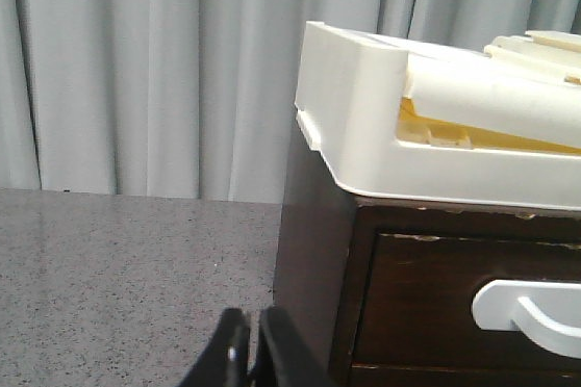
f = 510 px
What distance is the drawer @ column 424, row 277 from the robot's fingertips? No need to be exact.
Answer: 17 cm
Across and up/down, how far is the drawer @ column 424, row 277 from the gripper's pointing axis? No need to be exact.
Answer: right 9 cm and down 6 cm
